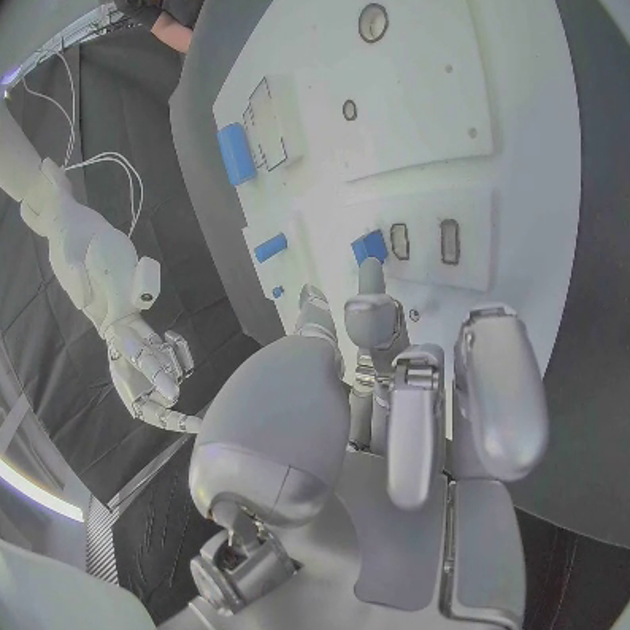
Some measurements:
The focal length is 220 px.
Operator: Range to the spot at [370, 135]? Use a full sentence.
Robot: Measured from the camera, the spot at [370, 135] is 12.4 centimeters away.
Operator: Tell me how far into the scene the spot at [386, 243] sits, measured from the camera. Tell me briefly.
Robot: The spot at [386, 243] sits 15.6 centimeters from the camera.
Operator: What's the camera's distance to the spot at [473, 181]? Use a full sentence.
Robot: Seen from the camera, the spot at [473, 181] lies at a depth of 9.4 centimeters.
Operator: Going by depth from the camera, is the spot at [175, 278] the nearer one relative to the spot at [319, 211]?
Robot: no
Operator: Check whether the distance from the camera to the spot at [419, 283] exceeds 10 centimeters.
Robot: yes
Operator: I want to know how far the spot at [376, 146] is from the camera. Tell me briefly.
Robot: The camera depth at the spot at [376, 146] is 12.4 centimeters.
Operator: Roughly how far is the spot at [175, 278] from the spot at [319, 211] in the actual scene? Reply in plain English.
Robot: Straight-line distance, the spot at [175, 278] to the spot at [319, 211]: 102.5 centimeters.
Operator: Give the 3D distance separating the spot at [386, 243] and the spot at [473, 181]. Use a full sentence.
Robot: As the crow flies, the spot at [386, 243] to the spot at [473, 181] is 7.4 centimeters.
